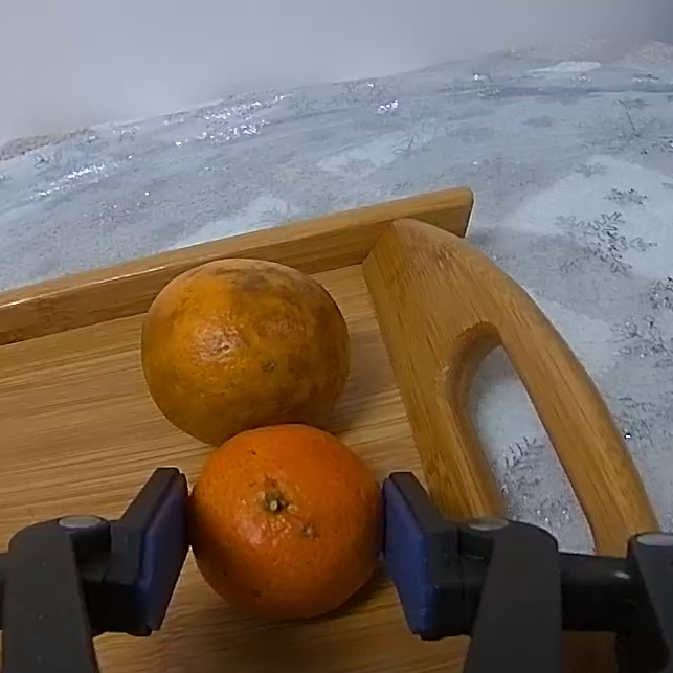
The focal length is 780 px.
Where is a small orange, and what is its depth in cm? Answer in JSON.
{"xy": [286, 521], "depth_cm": 12.8}
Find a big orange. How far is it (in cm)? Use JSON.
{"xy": [244, 349], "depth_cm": 18.2}
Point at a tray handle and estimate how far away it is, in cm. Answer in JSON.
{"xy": [524, 360], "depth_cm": 17.5}
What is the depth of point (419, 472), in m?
0.19
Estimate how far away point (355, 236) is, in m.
0.27
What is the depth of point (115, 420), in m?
0.23
